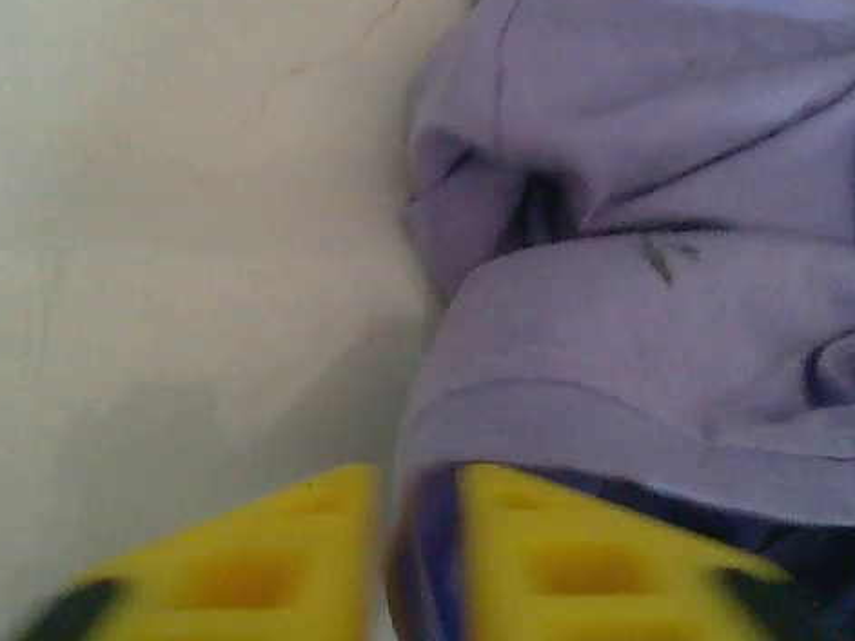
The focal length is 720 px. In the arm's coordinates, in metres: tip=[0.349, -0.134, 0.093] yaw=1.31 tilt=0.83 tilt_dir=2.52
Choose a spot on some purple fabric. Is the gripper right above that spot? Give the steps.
Purple fabric: pixel (699, 207)
Where the gripper would land: (409, 499)
Gap right in the picture ≈ 0.073 m
Gap up in the picture ≈ 0.056 m
Picture right, in the arm's axes = (cos(yaw), sin(yaw)) = (cos(1.31), sin(1.31)) = (0.258, 0.966)
Picture up, in the arm's axes = (-sin(yaw), cos(yaw)) = (-0.966, 0.258)
Move = gap right · picture right + gap up · picture up = 0.073 · (0.258, 0.966) + 0.056 · (-0.966, 0.258) = (-0.035, 0.085) m
New position = tip + move = (0.349, -0.134) + (-0.035, 0.085) = (0.314, -0.049) m
Length of the move = √((-0.035)² + 0.085²) = 0.092 m
Lined up (within 0.02 m)? 0.092 ≥ 0.02, so no
